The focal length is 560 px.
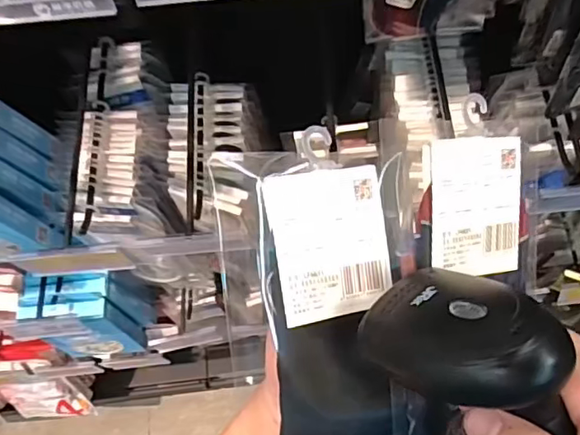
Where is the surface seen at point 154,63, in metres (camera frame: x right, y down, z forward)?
(-0.157, -0.180, 0.730)

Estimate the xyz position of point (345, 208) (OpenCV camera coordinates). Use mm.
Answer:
(33, -3, 315)

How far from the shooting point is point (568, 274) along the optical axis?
2.636 feet

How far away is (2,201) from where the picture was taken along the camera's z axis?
590 millimetres

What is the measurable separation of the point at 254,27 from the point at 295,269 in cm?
48.0

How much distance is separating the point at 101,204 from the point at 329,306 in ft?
1.245

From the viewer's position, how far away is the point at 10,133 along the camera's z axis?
62.0 centimetres

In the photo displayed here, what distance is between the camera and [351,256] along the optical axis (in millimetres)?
315

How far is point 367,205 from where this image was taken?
319mm

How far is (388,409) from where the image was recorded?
1.019 feet

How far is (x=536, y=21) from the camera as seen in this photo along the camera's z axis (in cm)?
50.7

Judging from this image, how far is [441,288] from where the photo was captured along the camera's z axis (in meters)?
0.253

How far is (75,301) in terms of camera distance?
2.537 ft

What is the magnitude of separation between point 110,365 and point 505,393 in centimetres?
87.0

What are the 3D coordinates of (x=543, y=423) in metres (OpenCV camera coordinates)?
(0.107, 0.087, 0.217)
